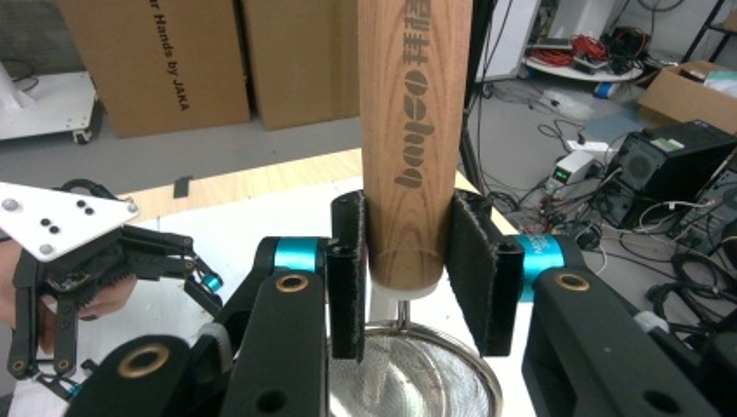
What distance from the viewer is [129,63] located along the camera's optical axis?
163.3 cm

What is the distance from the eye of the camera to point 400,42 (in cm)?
8.2

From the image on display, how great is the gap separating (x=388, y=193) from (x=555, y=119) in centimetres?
255.3

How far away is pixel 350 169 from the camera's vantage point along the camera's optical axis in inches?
25.69

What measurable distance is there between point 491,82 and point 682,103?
1094 millimetres

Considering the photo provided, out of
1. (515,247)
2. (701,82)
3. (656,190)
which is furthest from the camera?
(701,82)

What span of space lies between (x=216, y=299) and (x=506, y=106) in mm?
2431

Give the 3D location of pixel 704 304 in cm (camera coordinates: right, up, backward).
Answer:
(113.8, -32.8, -126.8)

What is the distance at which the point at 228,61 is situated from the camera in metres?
1.793

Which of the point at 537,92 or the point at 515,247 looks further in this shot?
the point at 537,92

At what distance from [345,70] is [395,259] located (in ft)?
6.511

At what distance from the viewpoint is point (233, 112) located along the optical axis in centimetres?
196.9

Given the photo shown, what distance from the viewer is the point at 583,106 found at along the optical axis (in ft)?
8.049

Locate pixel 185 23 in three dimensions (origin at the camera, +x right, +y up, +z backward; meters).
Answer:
(-0.788, 0.796, -1.616)

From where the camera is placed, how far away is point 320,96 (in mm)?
1983

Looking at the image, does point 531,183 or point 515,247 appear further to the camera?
point 531,183

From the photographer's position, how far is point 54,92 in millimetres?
1964

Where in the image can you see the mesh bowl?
(418,372)
